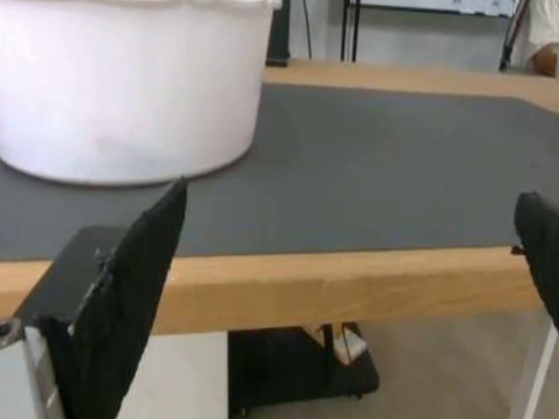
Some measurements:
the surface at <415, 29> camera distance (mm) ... 3098
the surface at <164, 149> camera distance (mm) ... 298
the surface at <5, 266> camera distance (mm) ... 230
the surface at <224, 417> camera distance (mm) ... 1108
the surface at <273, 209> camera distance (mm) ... 293
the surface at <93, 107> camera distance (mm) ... 275
